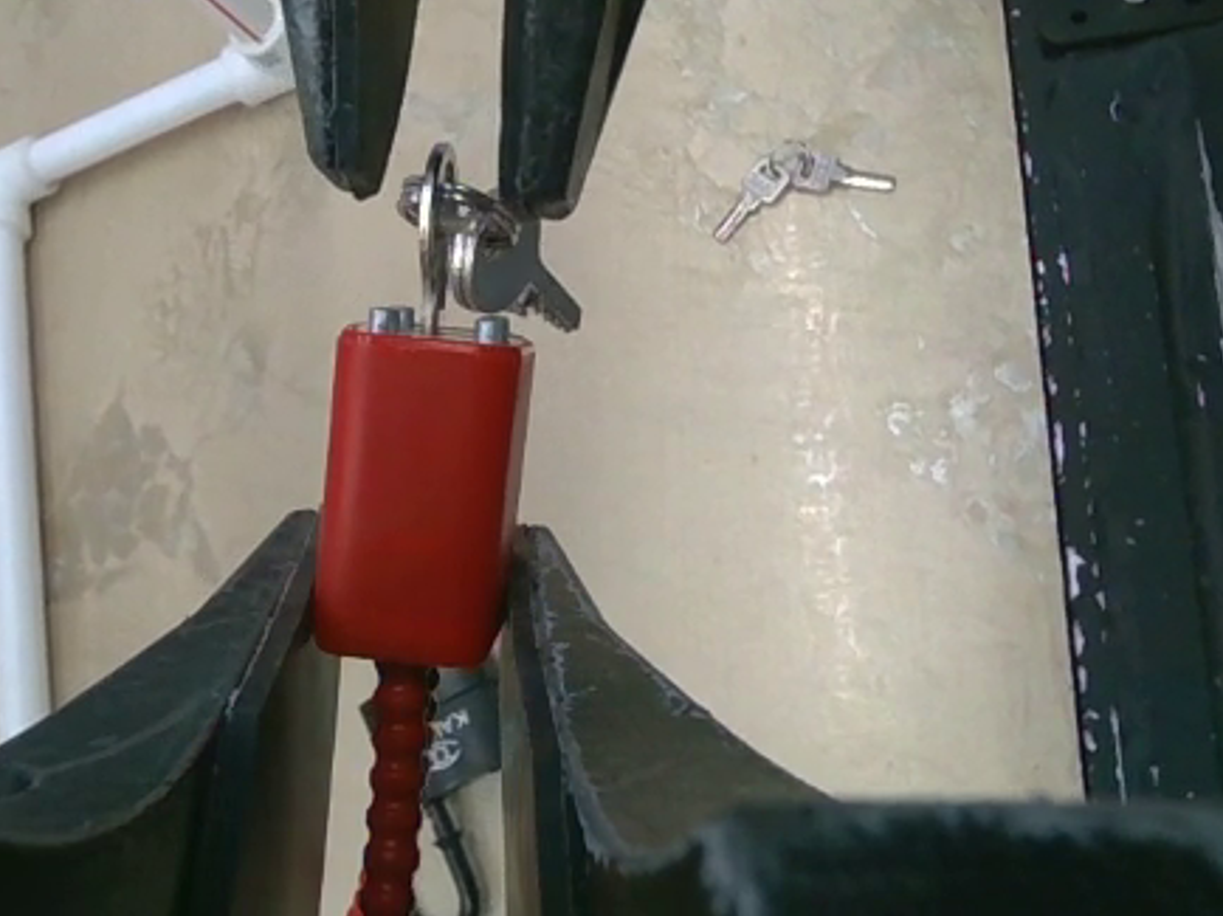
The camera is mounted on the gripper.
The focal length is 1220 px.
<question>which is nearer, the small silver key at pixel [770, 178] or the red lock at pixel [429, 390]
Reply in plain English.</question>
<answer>Weighing the small silver key at pixel [770, 178] against the red lock at pixel [429, 390] for camera distance, the nearer is the red lock.</answer>
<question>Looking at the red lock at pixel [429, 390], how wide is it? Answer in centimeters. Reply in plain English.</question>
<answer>The real-world width of the red lock at pixel [429, 390] is close to 1.7 cm.</answer>
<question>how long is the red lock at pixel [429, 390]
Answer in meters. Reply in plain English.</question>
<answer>From one end to the other, the red lock at pixel [429, 390] is roughly 0.030 m.</answer>
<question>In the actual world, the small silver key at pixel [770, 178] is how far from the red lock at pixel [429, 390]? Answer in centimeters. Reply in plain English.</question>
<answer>A straight line from the small silver key at pixel [770, 178] to the red lock at pixel [429, 390] would be 43.4 cm long.</answer>
